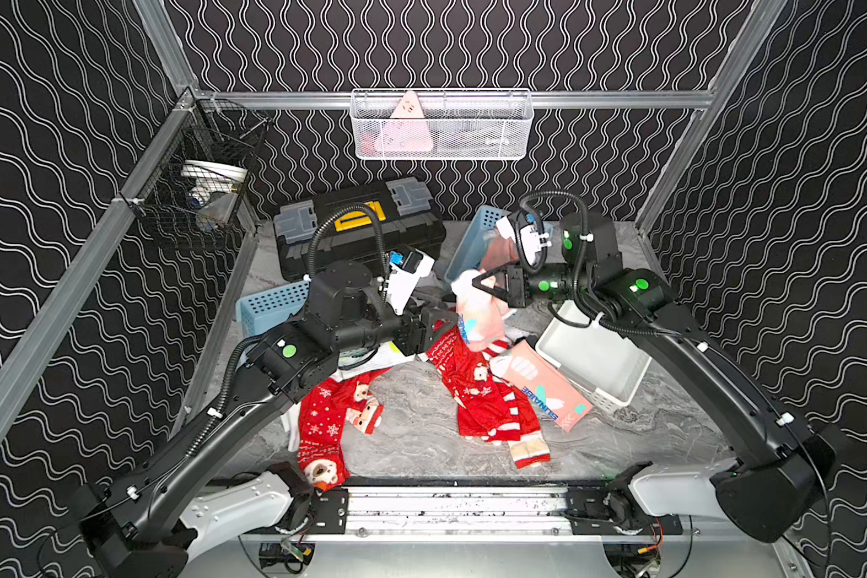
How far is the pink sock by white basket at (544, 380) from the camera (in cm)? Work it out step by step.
True size ≈ 9.6 cm
Edge pixels: (531, 398), (557, 363)
Size in the image = √((557 − 531)² + (398 − 363)²) = 44 px
Focal length ≈ 410 px
Depth = focal length × true size ÷ size in the image = 410 × 9.6 ÷ 44 = 89.5 cm
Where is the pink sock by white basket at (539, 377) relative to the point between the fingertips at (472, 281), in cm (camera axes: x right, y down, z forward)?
16.1, 20.7, 17.4
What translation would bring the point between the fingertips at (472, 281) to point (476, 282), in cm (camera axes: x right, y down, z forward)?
0.5, 0.1, -0.9
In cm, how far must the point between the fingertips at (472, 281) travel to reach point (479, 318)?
7.2
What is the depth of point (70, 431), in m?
0.63
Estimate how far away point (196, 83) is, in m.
0.93
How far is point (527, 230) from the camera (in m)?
0.62
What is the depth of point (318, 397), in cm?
85.6
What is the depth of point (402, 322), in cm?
57.1
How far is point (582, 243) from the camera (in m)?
0.55
